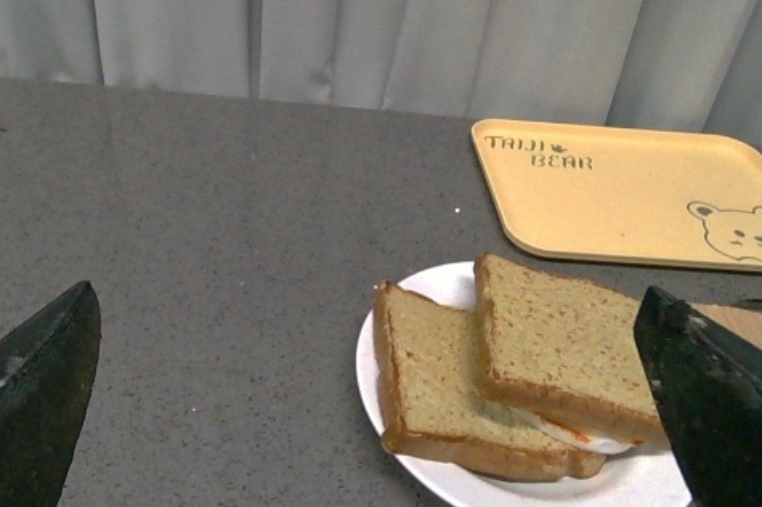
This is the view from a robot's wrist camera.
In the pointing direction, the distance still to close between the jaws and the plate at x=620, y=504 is twelve centimetres.
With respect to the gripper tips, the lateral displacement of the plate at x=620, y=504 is fifteen centimetres to the right.
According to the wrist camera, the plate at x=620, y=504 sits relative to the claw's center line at twenty-four centimetres down.
